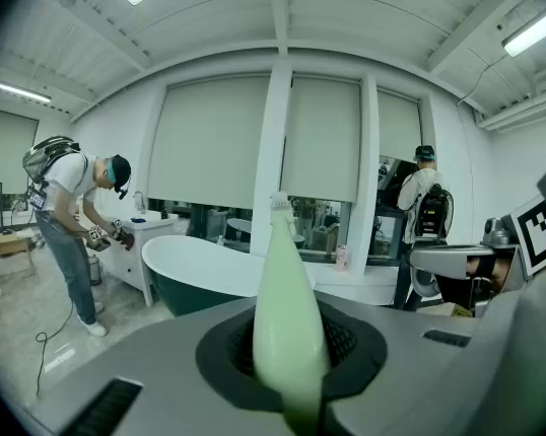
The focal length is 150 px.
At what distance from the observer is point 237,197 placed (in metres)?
1.56

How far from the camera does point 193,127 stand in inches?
61.70

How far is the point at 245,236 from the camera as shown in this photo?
6.214 ft

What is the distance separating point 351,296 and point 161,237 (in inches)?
70.82

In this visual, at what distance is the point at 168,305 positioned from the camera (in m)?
0.85

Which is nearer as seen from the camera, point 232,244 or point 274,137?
point 274,137

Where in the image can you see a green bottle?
(285, 296)

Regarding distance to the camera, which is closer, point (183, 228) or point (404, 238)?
point (404, 238)

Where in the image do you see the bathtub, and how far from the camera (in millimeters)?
(193, 268), 1295 millimeters

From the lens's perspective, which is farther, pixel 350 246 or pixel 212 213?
pixel 212 213

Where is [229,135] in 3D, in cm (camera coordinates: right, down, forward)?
(-47.8, -88.2, 150.9)

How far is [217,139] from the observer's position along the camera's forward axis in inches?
60.39

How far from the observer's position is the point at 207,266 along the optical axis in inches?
53.70

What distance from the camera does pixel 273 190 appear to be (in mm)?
1341

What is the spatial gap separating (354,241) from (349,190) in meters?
0.52

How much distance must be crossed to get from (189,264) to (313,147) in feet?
5.26

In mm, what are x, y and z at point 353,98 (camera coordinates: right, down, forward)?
(855, -1311, 1266)

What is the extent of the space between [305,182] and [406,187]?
36.23 inches

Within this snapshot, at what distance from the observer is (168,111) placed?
1604 millimetres
